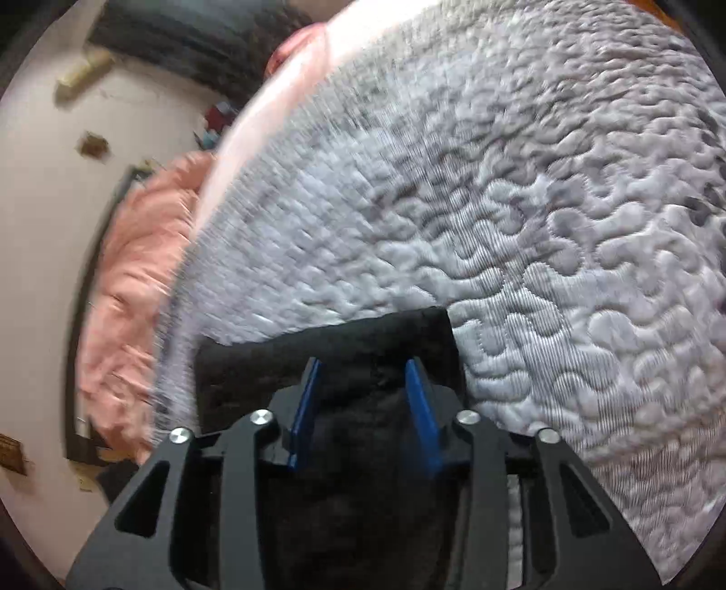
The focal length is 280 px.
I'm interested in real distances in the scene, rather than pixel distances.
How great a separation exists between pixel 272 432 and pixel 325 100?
1.626 ft

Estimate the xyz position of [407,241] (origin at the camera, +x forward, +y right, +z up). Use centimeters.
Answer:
(19.8, 3.3, 4.1)

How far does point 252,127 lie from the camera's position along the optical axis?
772 mm

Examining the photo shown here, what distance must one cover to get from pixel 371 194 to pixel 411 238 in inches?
2.82

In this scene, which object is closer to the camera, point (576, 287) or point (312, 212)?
point (576, 287)

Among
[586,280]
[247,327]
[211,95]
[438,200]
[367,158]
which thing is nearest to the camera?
[586,280]

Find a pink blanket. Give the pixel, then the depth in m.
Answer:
[131, 291], 0.731 m

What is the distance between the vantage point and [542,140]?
137 millimetres

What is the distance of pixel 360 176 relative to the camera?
258 millimetres

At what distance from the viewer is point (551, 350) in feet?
0.377

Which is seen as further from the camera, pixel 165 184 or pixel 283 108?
pixel 165 184

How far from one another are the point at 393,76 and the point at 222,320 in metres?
0.452

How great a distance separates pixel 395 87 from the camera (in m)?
0.260

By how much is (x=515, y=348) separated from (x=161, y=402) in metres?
0.918

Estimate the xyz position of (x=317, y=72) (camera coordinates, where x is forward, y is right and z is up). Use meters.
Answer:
(0.510, -0.109, 0.551)

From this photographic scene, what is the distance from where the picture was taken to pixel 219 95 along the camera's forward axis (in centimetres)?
221.3

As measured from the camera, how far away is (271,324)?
0.310 metres

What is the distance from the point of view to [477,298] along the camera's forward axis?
0.150m
